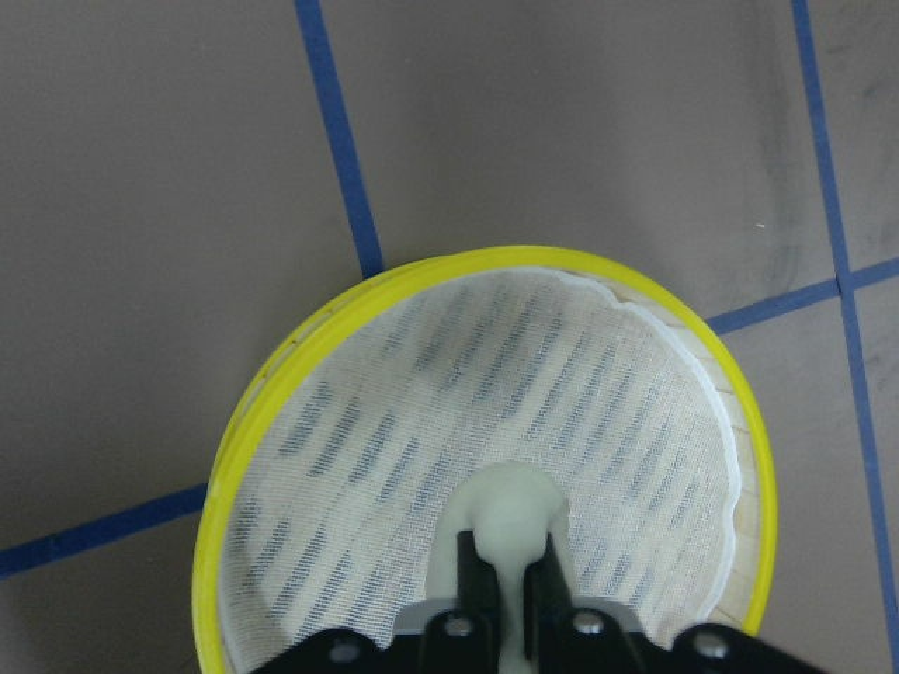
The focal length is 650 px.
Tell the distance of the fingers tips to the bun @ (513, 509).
Approx. 1.7 cm.

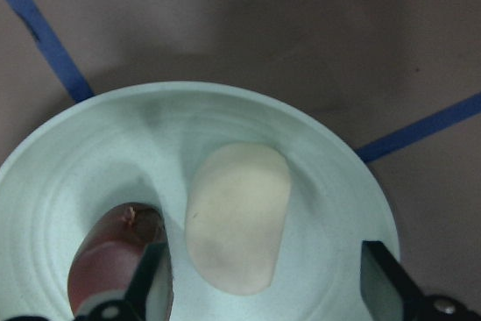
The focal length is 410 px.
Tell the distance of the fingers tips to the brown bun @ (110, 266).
Approx. 6.4 cm.

